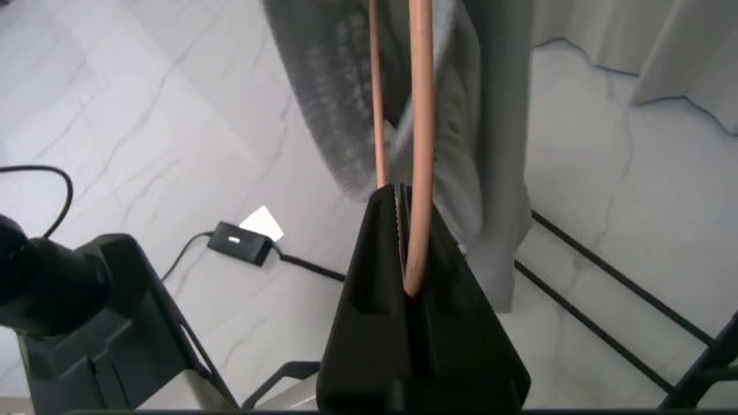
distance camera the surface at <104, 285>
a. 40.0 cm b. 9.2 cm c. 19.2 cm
a

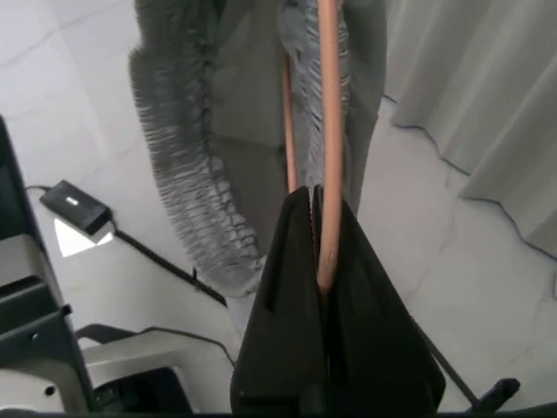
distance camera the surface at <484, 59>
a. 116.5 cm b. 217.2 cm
a

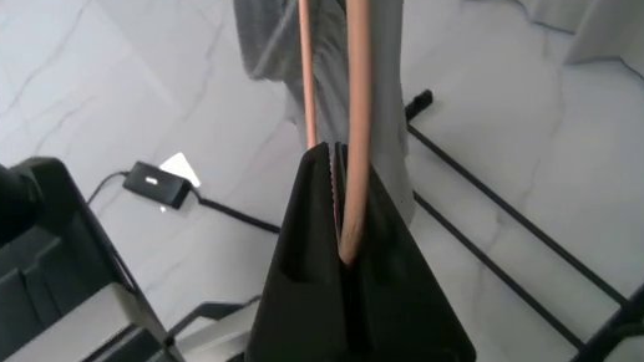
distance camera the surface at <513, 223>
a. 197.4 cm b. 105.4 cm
b

